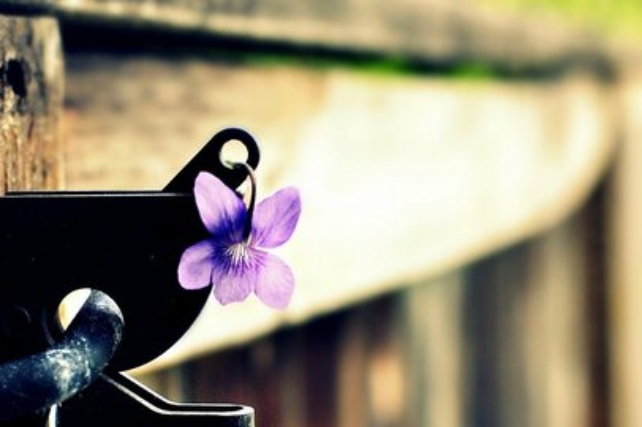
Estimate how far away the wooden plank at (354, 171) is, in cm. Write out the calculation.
Edges: (63, 147), (611, 147)
Actual size ≈ 25.5 cm
Size in pixels = 611 - 63 = 548 px
Focal length ≈ 2490 px
Distance from the camera = focal length × actual size / size in pixels = 2490 × 25.5 / 548 = 115.9 cm
